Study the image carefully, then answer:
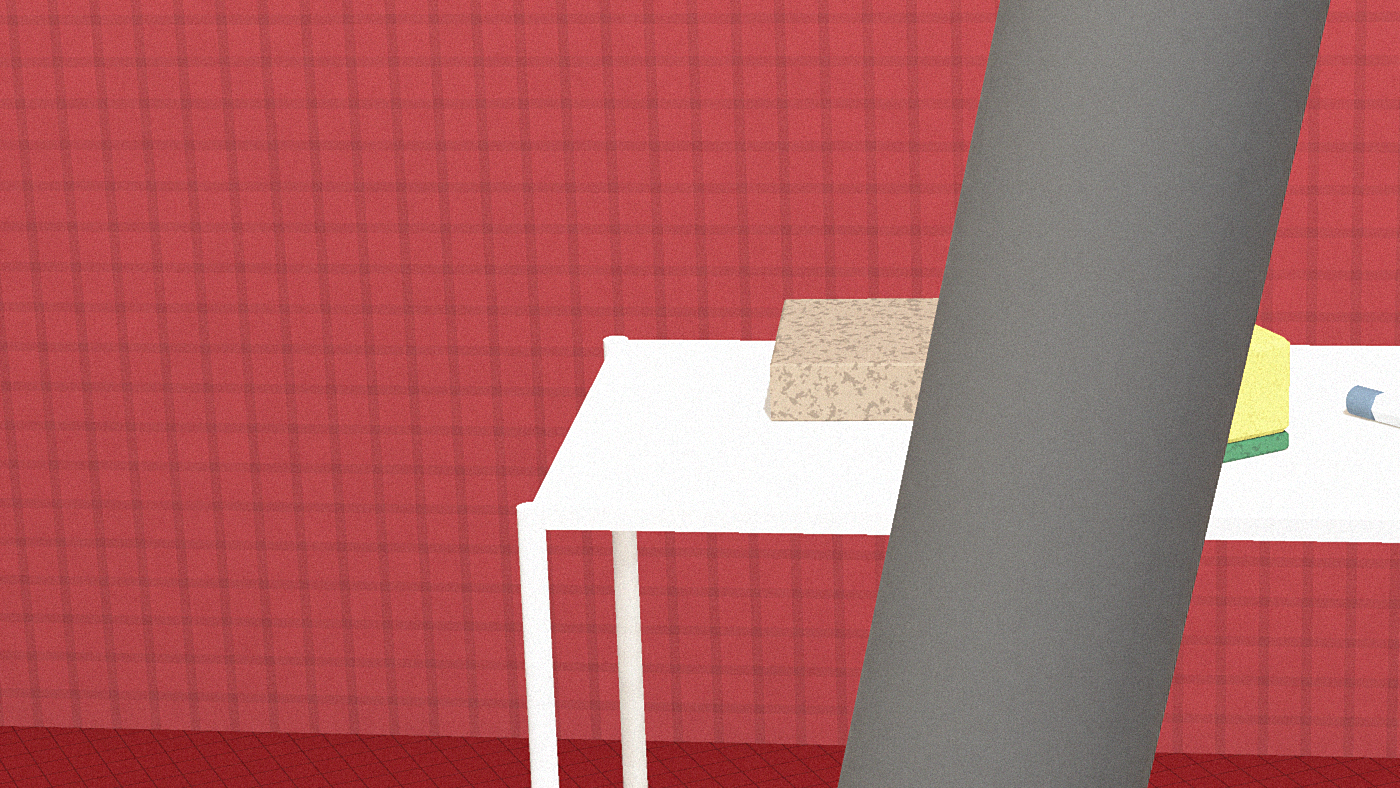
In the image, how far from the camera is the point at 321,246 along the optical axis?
11.134 feet

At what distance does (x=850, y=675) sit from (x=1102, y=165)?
2.91 meters

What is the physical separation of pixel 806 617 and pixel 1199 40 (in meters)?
2.90

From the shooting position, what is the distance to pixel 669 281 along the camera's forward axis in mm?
3361

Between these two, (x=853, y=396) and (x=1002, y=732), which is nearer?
(x=1002, y=732)

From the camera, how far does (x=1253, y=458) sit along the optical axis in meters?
1.27

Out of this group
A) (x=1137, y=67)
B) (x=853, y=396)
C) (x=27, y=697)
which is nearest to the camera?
(x=1137, y=67)

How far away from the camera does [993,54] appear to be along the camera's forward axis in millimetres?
571

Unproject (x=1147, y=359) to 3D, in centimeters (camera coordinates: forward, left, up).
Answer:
(56.3, -6.2, 0.5)

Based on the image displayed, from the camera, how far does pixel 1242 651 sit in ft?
11.14

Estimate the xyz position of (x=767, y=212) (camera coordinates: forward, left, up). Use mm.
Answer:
(3330, -56, 150)

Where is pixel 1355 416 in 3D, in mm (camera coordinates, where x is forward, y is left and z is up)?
(1307, -212, -7)

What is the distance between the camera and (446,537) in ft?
11.36

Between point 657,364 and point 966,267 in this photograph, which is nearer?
point 966,267

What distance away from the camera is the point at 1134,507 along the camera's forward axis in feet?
1.87

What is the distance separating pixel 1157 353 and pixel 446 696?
297.5 cm

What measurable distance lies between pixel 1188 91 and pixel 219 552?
2.99 m

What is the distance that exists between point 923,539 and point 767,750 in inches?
114.23

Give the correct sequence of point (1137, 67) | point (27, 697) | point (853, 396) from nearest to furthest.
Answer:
point (1137, 67), point (853, 396), point (27, 697)

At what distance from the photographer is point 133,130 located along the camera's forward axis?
3.38 metres

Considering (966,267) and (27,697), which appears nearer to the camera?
(966,267)

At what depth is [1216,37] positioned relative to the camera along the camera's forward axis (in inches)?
21.59
